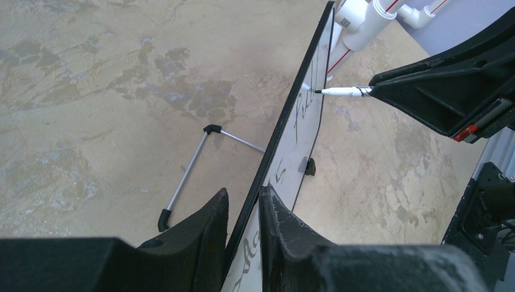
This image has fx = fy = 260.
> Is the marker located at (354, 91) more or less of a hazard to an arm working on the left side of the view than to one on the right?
less
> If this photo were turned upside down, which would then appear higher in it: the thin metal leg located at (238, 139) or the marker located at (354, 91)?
the thin metal leg
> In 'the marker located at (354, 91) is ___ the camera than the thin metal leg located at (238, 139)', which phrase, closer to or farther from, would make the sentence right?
closer to
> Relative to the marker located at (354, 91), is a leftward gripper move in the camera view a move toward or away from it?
away from
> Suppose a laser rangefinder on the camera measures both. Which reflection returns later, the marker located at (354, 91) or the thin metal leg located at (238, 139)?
the thin metal leg
